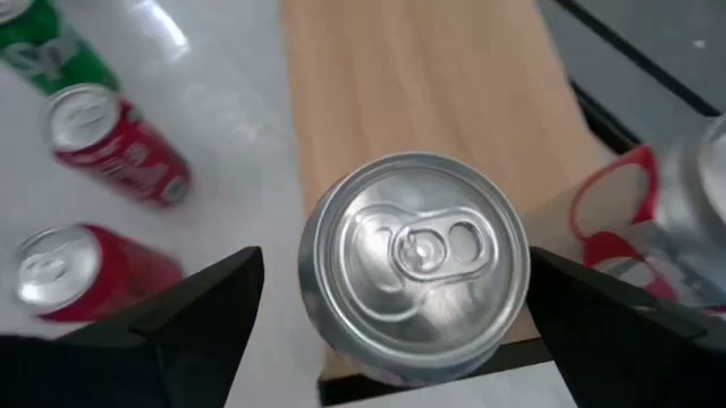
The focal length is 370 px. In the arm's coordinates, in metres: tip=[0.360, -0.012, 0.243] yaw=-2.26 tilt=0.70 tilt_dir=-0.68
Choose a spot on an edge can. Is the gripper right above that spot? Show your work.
Edge can: at (413, 266)
Where the gripper would land: (398, 265)
Offset right in the image ≈ 0.003 m
Offset up in the image ≈ -0.003 m
Image right, in the arm's axes = (cos(yaw), sin(yaw)) = (cos(-2.26), sin(-2.26)) = (-0.636, -0.772)
Image up, in the arm's axes = (-sin(yaw), cos(yaw)) = (0.772, -0.636)
Move = offset right × image right + offset up × image up = 0.003 × (-0.636, -0.772) + (-0.003) × (0.772, -0.636) = (-0.004, 0.000) m
Target = tip + move = (0.360, -0.012) + (-0.004, 0.000) = (0.356, -0.012) m
Distance to move = √((-0.004)² + 0.000²) = 0.004 m
Lined up (within 0.02 m)? 0.004 < 0.02, so yes
